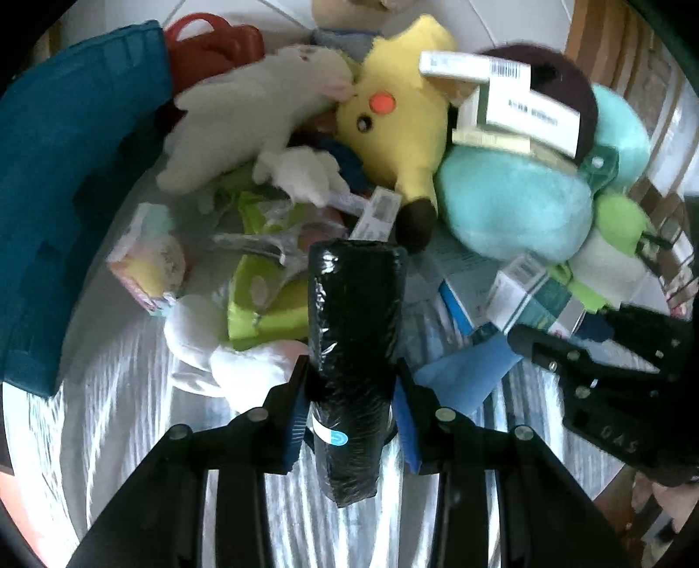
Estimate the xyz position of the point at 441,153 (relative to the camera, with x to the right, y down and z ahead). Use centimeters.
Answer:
(10.7, -16.4, 26.8)

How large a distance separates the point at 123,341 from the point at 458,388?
0.350 m

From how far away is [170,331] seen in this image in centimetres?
19.2

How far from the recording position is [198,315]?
0.672 ft

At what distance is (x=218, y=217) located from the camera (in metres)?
0.313

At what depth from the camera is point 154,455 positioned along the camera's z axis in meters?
0.052

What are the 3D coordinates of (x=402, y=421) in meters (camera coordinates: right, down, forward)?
(0.019, 0.045, 0.087)

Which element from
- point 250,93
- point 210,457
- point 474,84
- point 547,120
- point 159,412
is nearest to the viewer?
point 210,457

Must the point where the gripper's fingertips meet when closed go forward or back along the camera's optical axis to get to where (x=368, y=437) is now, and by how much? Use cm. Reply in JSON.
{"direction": "back", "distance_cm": 2.3}

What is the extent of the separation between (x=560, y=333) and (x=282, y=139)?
0.306 metres

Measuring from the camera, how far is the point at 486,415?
20.6cm

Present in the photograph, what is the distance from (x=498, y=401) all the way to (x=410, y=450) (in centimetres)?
19.6

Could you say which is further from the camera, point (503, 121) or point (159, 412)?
point (159, 412)

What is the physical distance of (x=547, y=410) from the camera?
0.206 metres

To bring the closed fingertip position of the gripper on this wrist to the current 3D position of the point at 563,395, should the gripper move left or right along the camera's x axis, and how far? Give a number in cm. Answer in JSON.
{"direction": "right", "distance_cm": 10.5}

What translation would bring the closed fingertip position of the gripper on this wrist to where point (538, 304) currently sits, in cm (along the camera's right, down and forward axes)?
(11.8, -2.9, 0.7)

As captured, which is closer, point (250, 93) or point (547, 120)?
point (547, 120)

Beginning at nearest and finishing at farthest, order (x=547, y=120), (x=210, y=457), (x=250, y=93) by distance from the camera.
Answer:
(x=210, y=457), (x=547, y=120), (x=250, y=93)

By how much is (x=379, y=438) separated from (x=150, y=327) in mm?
265

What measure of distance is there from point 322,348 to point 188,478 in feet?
0.211

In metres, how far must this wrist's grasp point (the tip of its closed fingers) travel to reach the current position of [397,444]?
0.117

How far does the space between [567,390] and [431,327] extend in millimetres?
164

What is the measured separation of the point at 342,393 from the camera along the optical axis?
99 millimetres

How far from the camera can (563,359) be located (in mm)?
102

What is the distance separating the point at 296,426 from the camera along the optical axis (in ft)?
0.263

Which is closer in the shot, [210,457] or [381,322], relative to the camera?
[210,457]

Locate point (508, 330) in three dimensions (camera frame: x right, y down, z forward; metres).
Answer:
(0.111, 0.024, 0.161)
